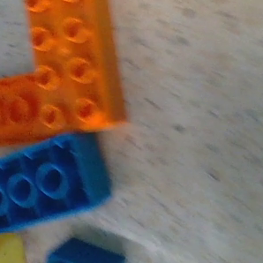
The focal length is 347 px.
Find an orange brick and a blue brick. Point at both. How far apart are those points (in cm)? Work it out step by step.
Orange brick: pixel (1, 115), depth ≈ 16.3 cm
Blue brick: pixel (33, 184), depth ≈ 14.6 cm
Offset across the image ≈ 3.6 cm
Depth offset = 16.3 - 14.6 = 1.7 cm
Total distance = √(offset across the image² + depth offset²) = √(3.6² + 1.7²) = 4.0 cm
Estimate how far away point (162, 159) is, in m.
0.151
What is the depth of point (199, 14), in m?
0.142
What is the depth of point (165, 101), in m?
0.149
